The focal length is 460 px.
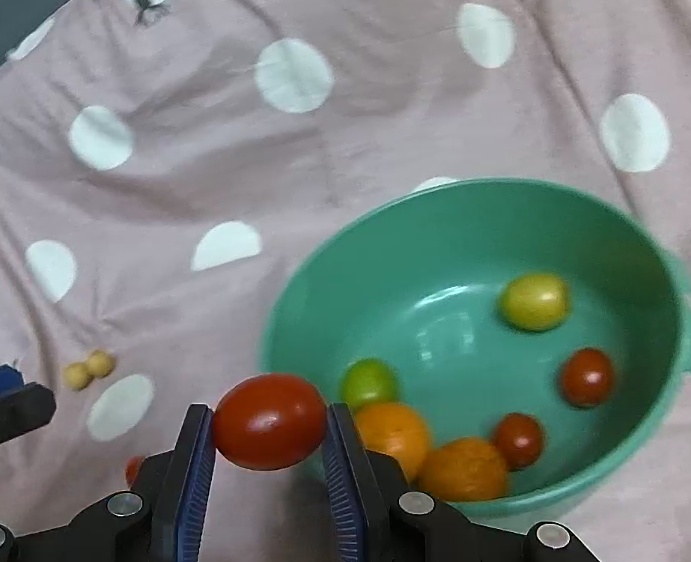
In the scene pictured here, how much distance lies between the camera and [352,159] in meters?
0.429

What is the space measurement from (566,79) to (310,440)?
0.404 m

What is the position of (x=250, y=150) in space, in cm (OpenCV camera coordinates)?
(-8.7, -12.3, 41.8)

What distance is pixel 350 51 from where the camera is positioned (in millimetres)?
388

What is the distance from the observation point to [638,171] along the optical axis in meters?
0.322

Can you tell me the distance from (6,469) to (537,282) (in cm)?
43.2

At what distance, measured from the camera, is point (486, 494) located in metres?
0.180

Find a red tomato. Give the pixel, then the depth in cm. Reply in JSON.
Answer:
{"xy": [269, 420], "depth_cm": 10.9}

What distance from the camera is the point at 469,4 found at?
389mm

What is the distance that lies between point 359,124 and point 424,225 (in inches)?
6.88

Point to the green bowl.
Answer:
(675, 264)

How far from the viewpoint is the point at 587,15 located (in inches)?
13.20

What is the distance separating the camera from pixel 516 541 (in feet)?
0.246

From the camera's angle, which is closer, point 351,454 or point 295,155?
point 351,454

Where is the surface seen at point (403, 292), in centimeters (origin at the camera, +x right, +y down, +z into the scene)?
(3.8, 0.7, 30.2)

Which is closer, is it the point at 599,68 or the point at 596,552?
the point at 596,552

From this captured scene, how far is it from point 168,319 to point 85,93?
0.249 m

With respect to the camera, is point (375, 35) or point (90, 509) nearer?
point (90, 509)

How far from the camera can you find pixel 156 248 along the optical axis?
44.3 centimetres
